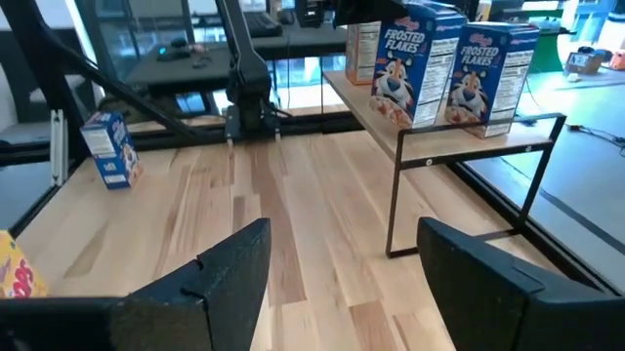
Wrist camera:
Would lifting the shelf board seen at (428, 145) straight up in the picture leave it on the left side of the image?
No
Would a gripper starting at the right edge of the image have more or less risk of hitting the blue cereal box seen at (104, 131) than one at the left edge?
Less
